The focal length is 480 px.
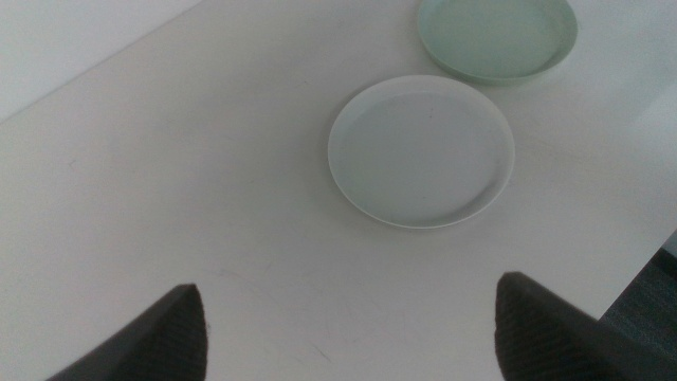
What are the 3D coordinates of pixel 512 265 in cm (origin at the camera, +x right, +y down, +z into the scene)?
(16.3, 7.0, 45.0)

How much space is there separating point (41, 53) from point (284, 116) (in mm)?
298

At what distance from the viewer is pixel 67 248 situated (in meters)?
0.488

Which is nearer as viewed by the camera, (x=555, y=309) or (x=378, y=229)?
(x=555, y=309)

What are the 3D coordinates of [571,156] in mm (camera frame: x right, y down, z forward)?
(247, -37, 510)

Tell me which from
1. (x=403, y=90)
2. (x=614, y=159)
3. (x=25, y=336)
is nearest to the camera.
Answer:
(x=25, y=336)

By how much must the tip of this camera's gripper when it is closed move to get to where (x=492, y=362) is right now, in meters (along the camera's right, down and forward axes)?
(0.127, 0.114, 0.288)

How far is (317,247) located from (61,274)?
252mm

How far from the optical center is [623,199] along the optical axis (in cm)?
47.7

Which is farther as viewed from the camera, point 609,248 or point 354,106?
point 354,106

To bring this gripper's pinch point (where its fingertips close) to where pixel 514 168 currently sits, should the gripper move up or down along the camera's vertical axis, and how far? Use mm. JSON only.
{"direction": "up", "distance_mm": 54}

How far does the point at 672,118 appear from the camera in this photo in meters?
0.525

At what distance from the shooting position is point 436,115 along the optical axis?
1.798ft

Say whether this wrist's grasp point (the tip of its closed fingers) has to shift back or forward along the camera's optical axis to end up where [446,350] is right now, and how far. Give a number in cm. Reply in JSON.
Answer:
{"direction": "forward", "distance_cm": 29.6}

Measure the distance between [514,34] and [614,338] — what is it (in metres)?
0.602

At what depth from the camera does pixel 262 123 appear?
0.564 metres

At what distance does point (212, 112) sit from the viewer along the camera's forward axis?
57.6 centimetres

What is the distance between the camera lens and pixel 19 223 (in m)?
0.506

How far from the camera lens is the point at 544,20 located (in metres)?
0.622

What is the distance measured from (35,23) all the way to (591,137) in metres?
0.632

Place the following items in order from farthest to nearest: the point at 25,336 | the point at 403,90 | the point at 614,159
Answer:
the point at 403,90 → the point at 614,159 → the point at 25,336

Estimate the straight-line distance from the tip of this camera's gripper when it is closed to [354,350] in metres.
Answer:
0.321

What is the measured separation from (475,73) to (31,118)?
1.780 ft

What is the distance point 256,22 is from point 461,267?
43.5cm

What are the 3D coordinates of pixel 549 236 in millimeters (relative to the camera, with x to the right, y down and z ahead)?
(203, 44, 463)

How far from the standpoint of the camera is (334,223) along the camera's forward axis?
19.17 inches

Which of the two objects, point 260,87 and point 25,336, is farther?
point 260,87
